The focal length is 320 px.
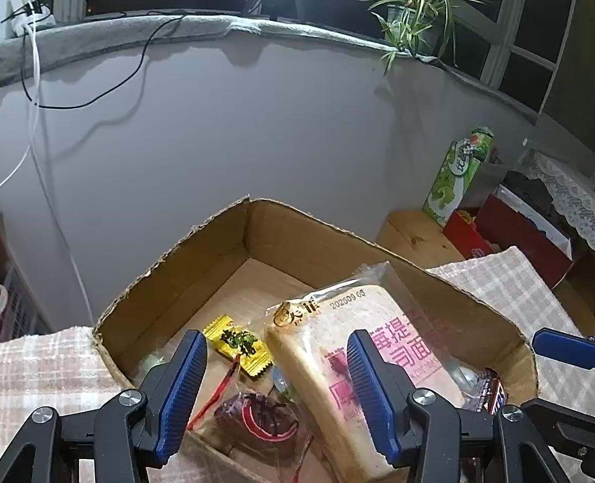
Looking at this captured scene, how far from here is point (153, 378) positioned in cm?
8.2

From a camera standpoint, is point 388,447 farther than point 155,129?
No

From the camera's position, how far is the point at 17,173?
15.61 inches

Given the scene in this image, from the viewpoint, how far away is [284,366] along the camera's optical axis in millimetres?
160

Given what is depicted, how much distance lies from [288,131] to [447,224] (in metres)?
0.550

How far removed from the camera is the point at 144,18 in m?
0.354

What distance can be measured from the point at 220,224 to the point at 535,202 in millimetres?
1066

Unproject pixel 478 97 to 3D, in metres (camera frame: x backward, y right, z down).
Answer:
(-0.722, 0.522, -0.412)

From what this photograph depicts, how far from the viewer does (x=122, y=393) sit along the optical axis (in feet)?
0.231

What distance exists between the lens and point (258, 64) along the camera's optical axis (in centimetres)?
48.5

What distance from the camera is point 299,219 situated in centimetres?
24.3

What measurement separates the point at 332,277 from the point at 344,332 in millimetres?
96

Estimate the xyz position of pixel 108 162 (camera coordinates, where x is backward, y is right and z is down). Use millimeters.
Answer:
(-481, -339, -148)

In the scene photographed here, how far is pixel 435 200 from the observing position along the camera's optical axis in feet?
2.949

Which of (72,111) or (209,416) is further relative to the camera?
(72,111)

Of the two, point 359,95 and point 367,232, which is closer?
point 359,95

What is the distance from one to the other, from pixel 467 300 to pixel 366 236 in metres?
0.717
